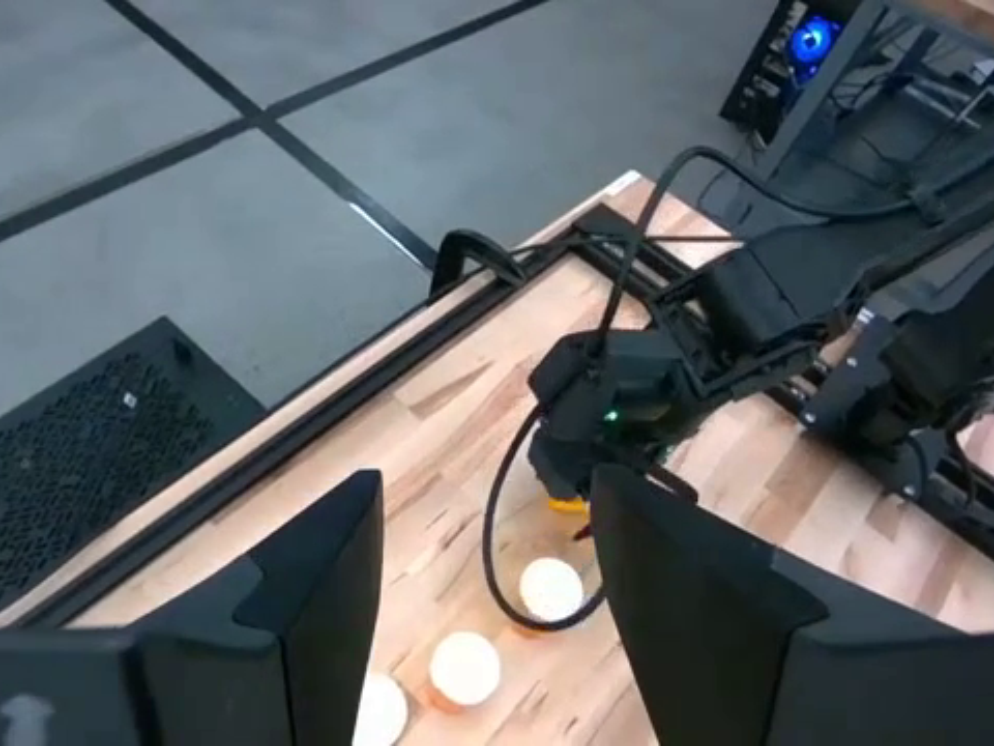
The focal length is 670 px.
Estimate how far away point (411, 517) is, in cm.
57.4
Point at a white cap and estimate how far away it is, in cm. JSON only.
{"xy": [464, 662], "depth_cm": 45.1}
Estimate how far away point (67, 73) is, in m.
2.184
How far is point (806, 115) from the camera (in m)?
1.850
